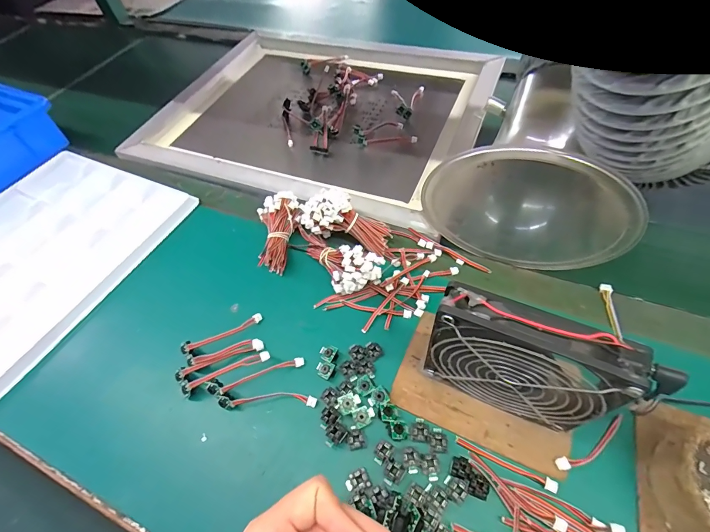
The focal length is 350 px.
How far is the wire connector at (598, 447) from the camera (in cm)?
27.5
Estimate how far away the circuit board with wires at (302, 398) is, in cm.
31.0
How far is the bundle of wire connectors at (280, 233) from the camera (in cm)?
40.7
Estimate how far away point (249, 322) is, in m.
0.34
